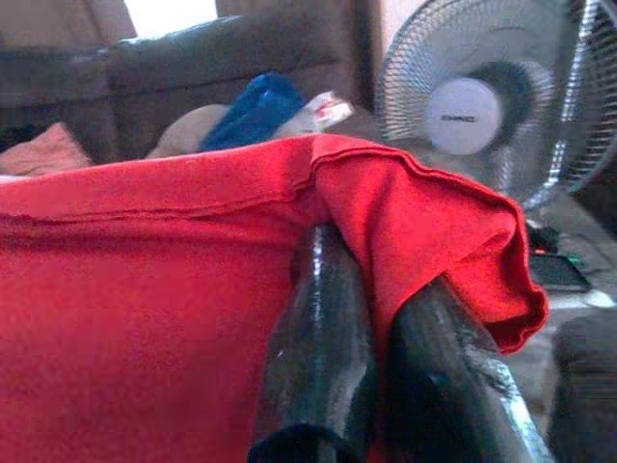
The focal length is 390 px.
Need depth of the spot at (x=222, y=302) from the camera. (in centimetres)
9.8 centimetres
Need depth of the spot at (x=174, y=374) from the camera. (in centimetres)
9.2 centimetres
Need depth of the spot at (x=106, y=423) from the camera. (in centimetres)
9.0 centimetres
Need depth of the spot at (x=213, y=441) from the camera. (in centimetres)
8.3 centimetres
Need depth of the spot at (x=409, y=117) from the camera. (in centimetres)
63.2 centimetres
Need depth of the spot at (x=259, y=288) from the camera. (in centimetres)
9.7 centimetres
